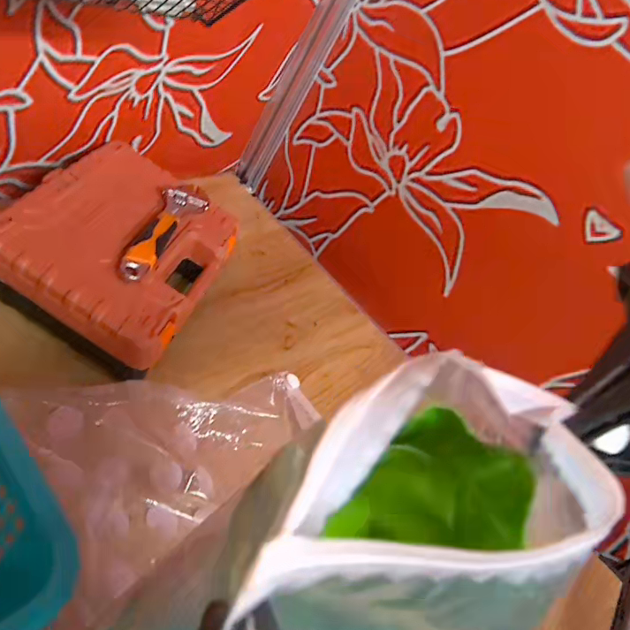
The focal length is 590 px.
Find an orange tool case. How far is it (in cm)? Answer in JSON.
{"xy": [94, 229], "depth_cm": 59.1}
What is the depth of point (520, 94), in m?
0.71
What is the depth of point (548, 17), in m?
0.68
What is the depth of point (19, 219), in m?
0.55
